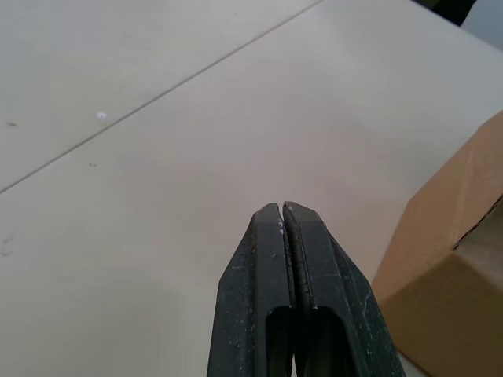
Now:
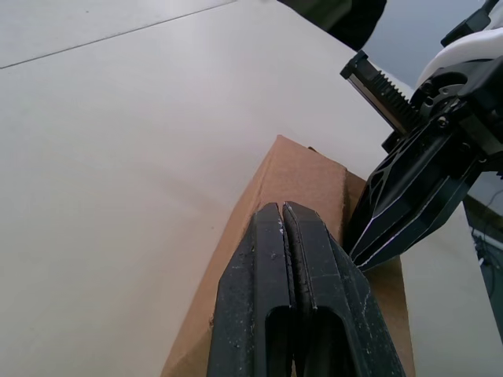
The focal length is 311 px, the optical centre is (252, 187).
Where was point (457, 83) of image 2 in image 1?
out of view
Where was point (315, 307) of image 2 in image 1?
on the gripper
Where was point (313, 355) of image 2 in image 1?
on the gripper
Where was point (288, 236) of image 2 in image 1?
on the gripper
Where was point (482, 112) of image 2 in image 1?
out of view
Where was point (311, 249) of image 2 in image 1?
on the gripper
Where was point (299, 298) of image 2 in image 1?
on the gripper
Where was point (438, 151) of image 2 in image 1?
out of view
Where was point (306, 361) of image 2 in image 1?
on the gripper
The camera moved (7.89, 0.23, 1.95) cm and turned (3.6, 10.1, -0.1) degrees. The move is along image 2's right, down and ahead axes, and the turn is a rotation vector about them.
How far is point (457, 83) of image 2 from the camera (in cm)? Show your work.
Match in image 1: out of view, so can't triangulate
Depth ≈ 13.0 cm
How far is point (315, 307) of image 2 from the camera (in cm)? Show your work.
Match in image 1: it moves with the camera, so can't triangulate
Depth ≈ 5.6 cm
